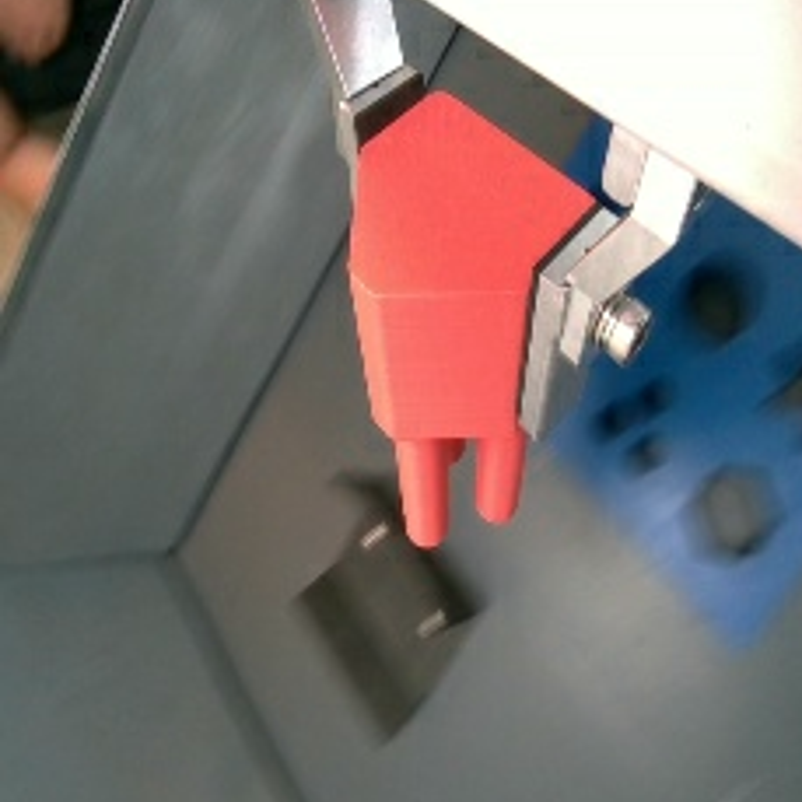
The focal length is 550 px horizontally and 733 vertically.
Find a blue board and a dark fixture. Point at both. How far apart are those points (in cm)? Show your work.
Blue board: pixel (754, 467), depth: about 31.6 cm
Dark fixture: pixel (386, 618), depth: about 46.0 cm
Gap in the image plane: about 25.0 cm
Depth gap = 46.0 - 31.6 = 14.4 cm
Distance = sqrt(gap in the image plane^2 + depth gap^2) = sqrt(25.0^2 + 14.4^2) = 28.9 cm
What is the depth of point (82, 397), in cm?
51.8
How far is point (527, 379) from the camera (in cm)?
12.3
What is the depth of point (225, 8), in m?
0.446
